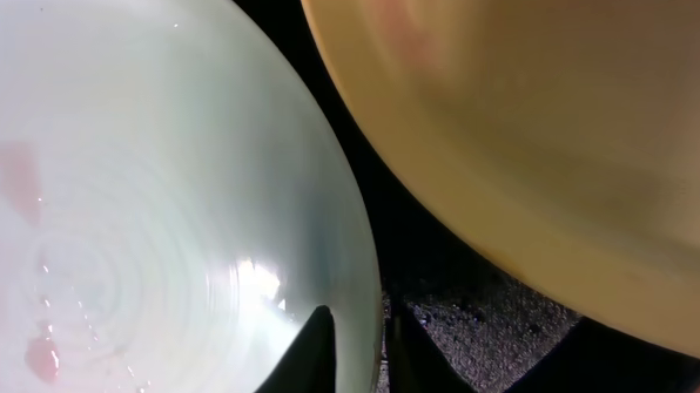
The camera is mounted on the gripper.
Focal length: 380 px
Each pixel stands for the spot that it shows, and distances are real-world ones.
distance point (495, 178) to point (94, 139): 100 millimetres
point (94, 139) distance from viewpoint: 98 millimetres
depth of point (277, 345): 104 millimetres
point (495, 178) camera range: 82 millimetres
point (463, 349) distance from lens: 108 millimetres
